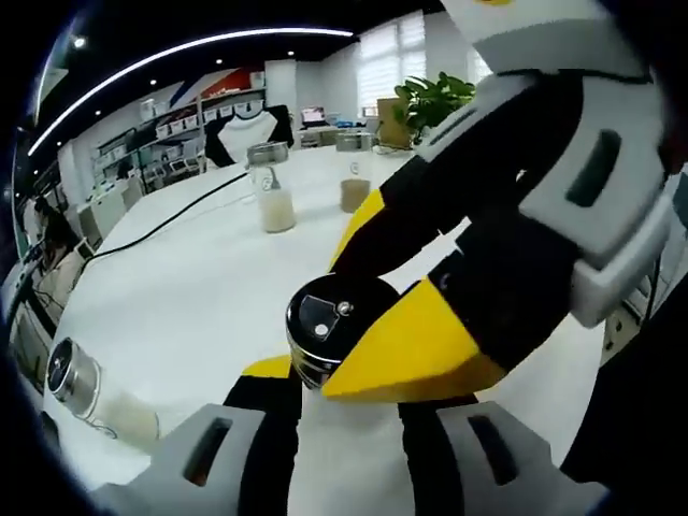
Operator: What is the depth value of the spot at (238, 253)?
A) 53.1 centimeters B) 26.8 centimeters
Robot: B)
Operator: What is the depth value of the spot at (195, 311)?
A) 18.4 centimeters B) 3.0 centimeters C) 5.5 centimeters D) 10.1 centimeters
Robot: A)
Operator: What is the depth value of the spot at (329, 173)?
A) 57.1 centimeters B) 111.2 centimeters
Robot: A)
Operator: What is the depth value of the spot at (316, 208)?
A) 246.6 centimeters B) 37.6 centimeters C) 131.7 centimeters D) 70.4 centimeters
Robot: B)
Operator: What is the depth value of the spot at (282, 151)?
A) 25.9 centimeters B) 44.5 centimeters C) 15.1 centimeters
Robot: A)
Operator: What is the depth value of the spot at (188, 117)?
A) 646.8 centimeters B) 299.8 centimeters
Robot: B)
